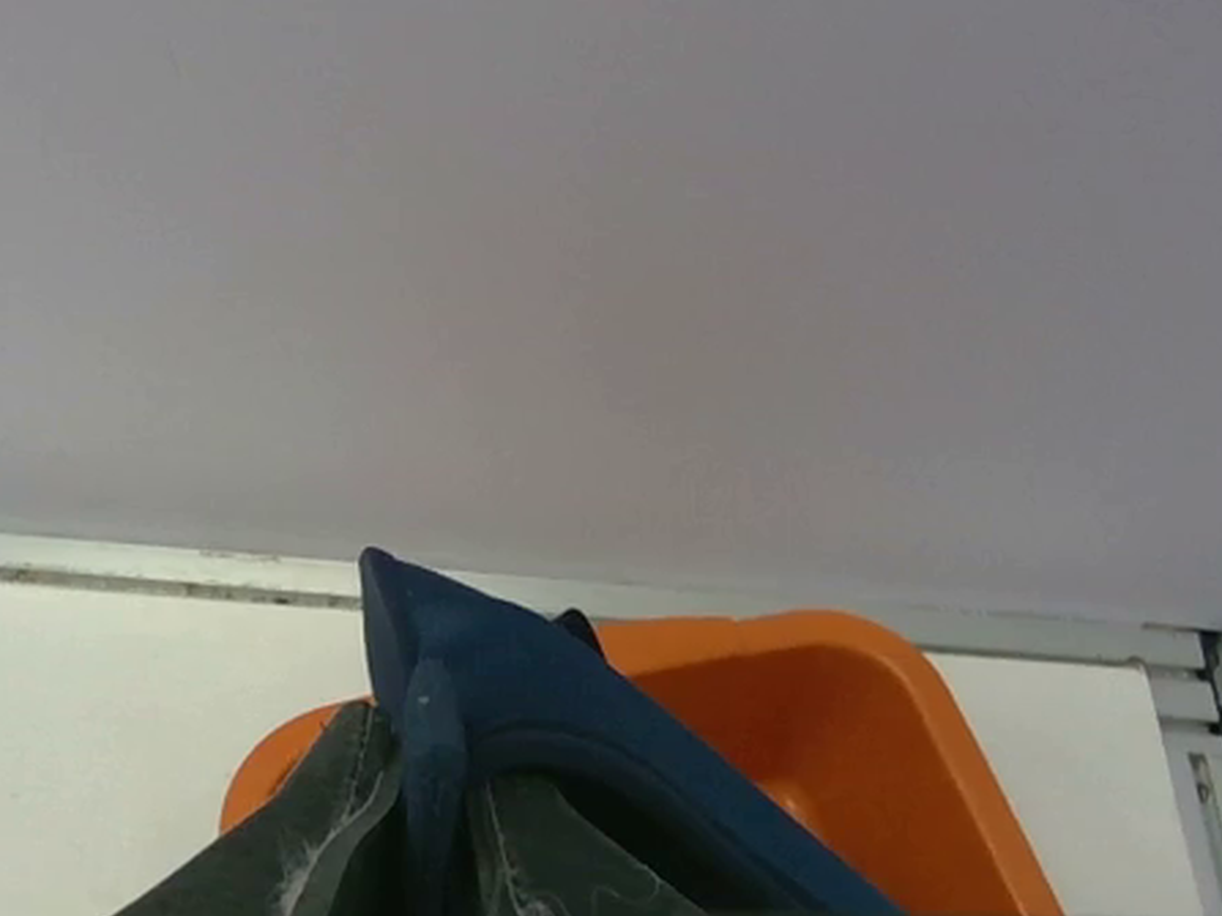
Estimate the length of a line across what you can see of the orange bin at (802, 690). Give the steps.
True size ≈ 15.7 cm
Opposite edges: (719, 619), (1055, 902)
Size in the image = √((1055 − 719)² + (902 − 619)²) = 439 px
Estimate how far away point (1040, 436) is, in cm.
49.2
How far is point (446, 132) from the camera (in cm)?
39.1
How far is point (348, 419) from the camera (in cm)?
52.8
